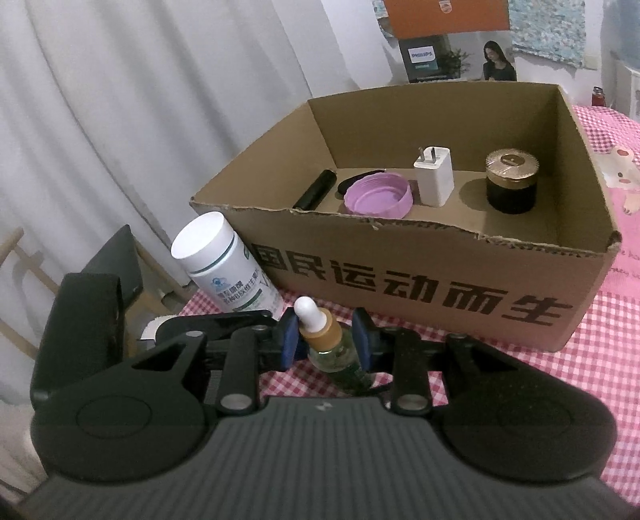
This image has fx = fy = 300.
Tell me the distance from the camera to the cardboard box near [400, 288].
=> The camera is 0.193 metres from the cardboard box near [400, 288].
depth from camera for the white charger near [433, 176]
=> It's 0.278 metres away.
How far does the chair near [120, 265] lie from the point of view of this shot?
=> About 0.621 metres from the camera.
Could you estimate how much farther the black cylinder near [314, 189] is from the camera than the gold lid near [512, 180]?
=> The black cylinder near [314, 189] sits 0.154 metres further back.
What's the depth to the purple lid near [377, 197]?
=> Depth: 0.349 metres.
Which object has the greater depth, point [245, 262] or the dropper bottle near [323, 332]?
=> Farther: point [245, 262]
